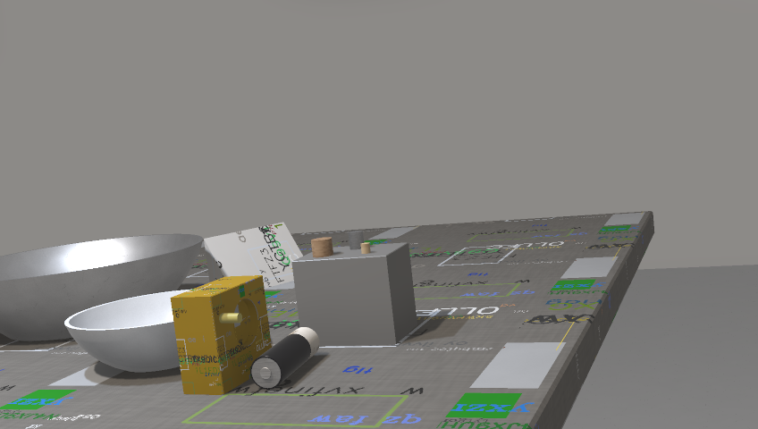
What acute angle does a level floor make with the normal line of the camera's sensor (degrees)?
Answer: 6
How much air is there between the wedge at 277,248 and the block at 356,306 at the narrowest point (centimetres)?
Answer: 20
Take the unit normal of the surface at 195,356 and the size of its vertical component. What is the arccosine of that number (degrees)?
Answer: 90
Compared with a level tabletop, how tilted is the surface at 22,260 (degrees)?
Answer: 66
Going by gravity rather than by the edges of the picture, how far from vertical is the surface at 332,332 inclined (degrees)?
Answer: 0
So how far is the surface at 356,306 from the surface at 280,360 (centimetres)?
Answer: 9
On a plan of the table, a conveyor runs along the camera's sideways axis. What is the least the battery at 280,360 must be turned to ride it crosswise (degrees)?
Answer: 16
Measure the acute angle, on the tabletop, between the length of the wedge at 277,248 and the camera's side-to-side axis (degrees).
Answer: 45
